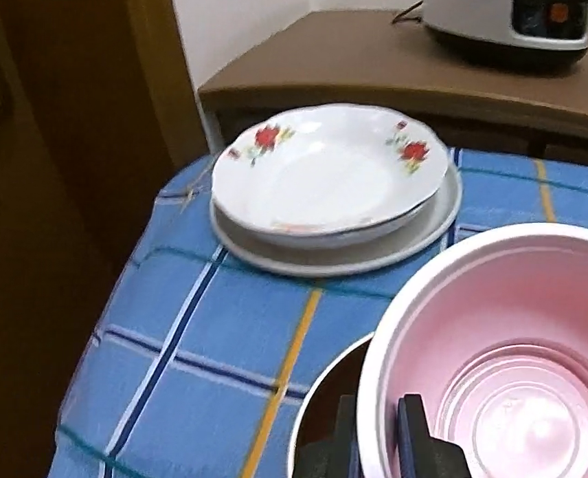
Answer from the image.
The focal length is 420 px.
Work out how far pixel (529, 188) is from the camera's viewpoint.
316mm.
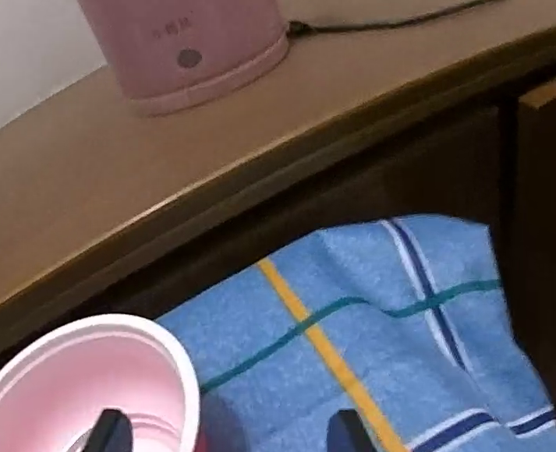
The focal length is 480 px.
Work out how far pixel (495, 134) is from the camera's viewpoint.
324mm.
